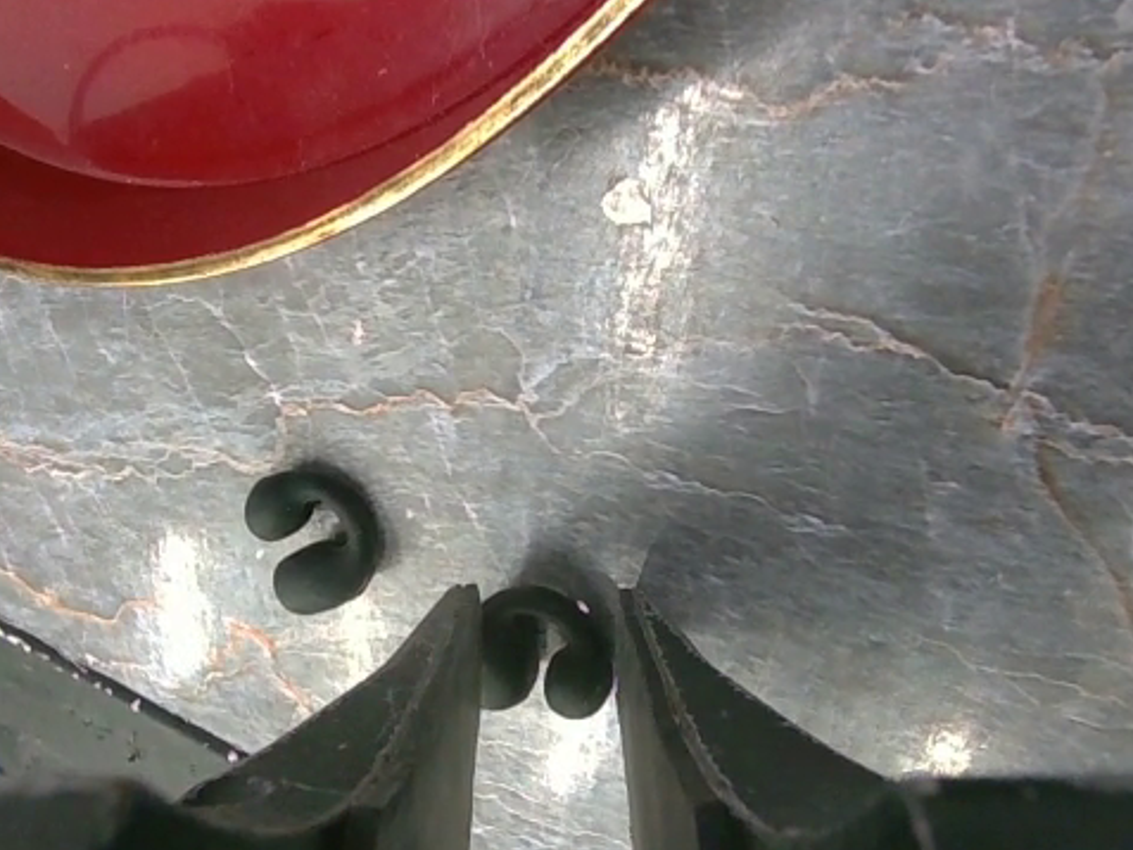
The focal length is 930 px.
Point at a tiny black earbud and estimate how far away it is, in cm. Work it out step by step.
Position in the image: (326, 573)
Edge pixels: (291, 472), (346, 601)
Span in the image = sqrt((346 - 291)^2 + (601 - 472)^2) = 140 px
True span: about 2.5 cm
Depth = focal length * true span / span in the image = 930 * 2.5 / 140 = 16.6 cm
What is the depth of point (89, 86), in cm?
15.4
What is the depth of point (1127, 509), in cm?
11.1
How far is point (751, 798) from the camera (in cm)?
6.9
